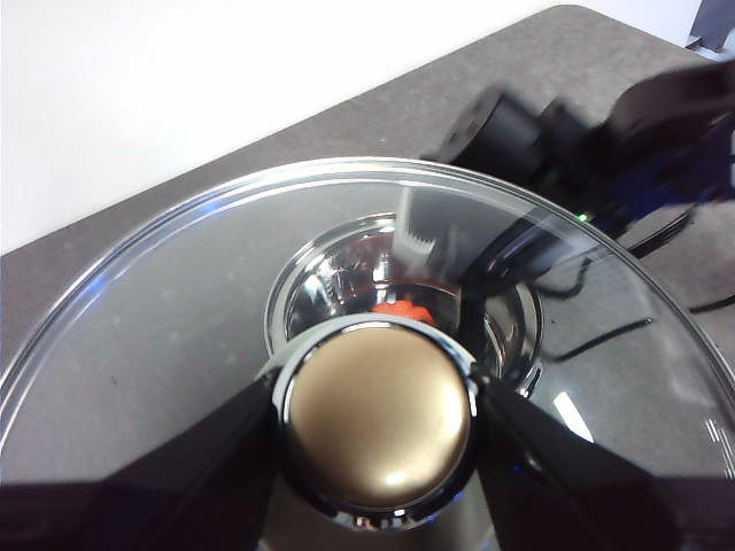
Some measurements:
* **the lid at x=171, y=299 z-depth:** 7.8 inches.
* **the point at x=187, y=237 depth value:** 7.8 inches.
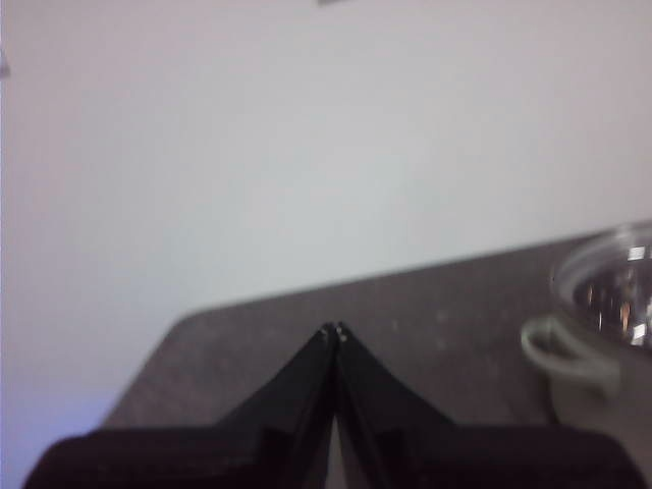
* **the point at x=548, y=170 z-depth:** 31.6 inches.
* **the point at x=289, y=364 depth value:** 4.1 inches.
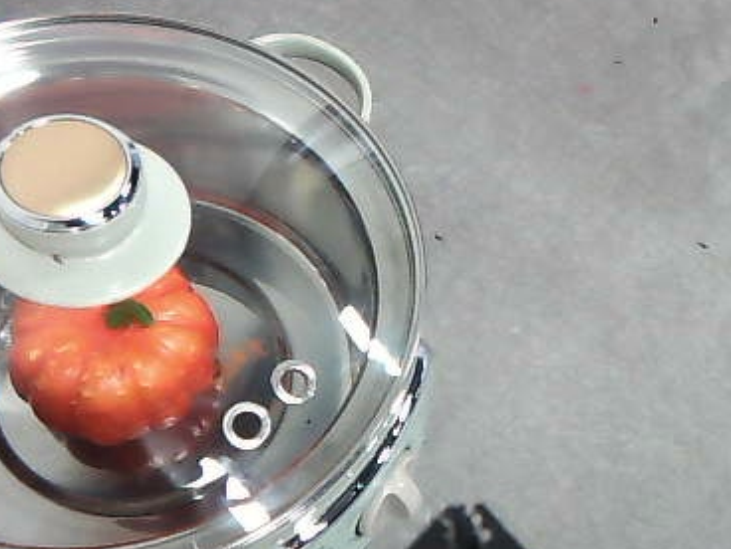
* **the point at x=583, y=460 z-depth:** 18.3 inches.
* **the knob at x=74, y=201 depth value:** 11.9 inches.
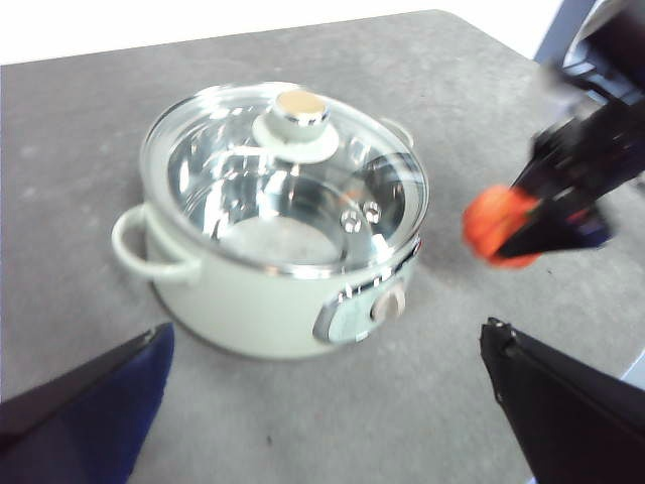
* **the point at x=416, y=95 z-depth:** 31.7 inches.
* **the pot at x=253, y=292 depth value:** 12.7 inches.
